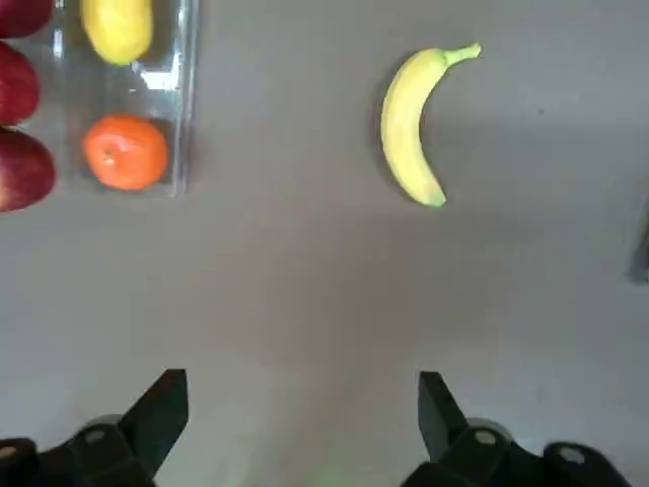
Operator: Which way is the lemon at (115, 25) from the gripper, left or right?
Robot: left
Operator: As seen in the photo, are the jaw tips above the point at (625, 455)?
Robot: yes
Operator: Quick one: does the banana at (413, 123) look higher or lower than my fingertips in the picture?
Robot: higher
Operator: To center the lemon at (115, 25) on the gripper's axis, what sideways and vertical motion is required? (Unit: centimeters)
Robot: left: 18.1, then up: 22.1
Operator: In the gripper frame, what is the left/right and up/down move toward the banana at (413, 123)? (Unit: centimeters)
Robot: right: 9.5, then up: 15.0
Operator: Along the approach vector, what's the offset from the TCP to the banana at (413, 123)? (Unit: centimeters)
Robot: 28.2
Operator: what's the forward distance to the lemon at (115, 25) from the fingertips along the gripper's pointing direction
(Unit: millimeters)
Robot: 213
